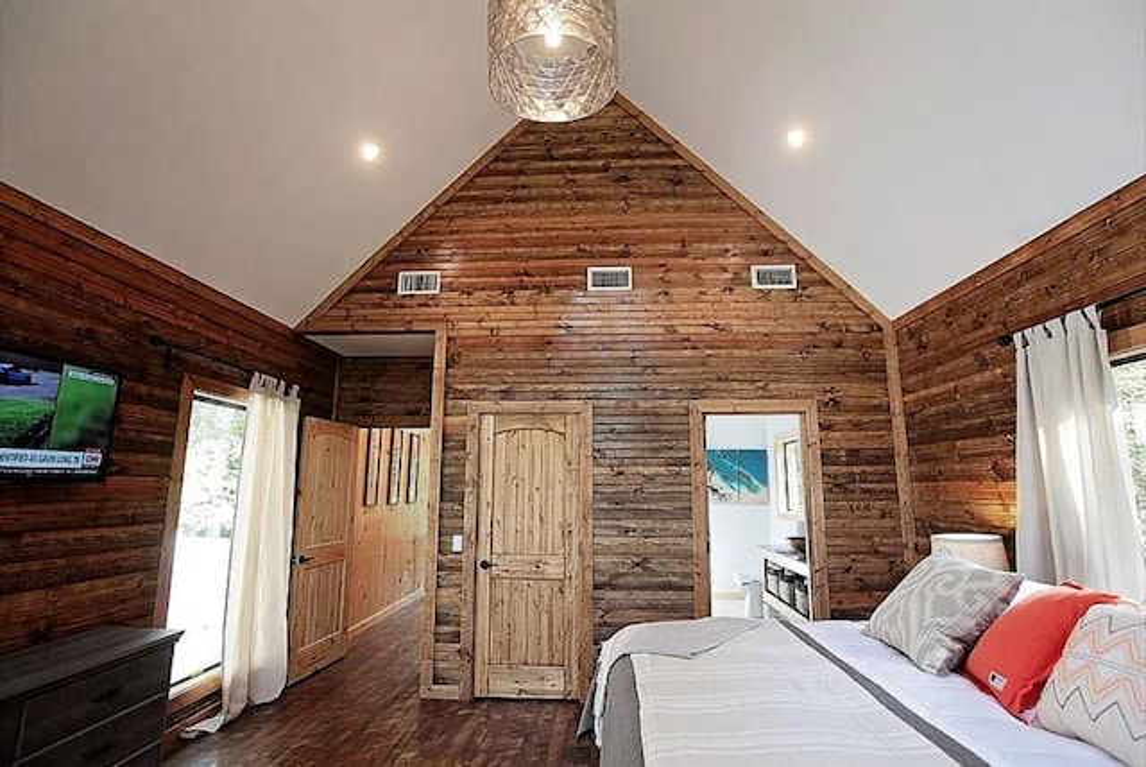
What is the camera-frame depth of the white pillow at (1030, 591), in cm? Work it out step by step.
Opposite edges: (1008, 608), (1053, 585)
Physical span across the view ≈ 20.4 cm
Span in the image = √((1053 - 1008)² + (608 - 585)²) = 51 px
Focal length ≈ 590 px
Depth = focal length · physical span / span in the image = 590 · 20.4 / 51 = 236.0 cm
